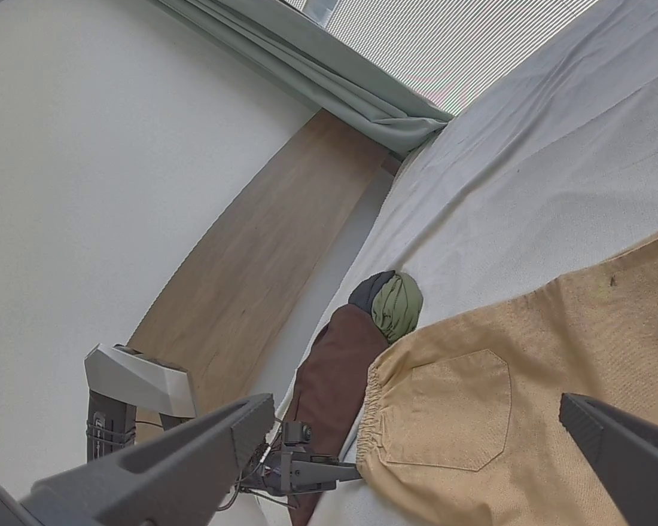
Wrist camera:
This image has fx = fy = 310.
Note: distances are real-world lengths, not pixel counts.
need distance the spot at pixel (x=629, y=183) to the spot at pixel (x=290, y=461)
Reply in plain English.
Straight-line distance, the spot at pixel (x=629, y=183) to the spot at pixel (x=290, y=461): 49.2 cm.
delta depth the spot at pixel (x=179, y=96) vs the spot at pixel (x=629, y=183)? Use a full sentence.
The depth of the spot at pixel (x=179, y=96) exceeds that of the spot at pixel (x=629, y=183) by 98.9 cm.
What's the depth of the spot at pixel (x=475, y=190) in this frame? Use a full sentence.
The camera sees the spot at pixel (x=475, y=190) at a depth of 55.6 cm.
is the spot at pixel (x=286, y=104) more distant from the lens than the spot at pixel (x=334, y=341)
yes
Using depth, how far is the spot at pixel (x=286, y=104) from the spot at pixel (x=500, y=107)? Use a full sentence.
The Euclidean distance from the spot at pixel (x=286, y=104) to the spot at pixel (x=500, y=107) measures 99.1 cm.
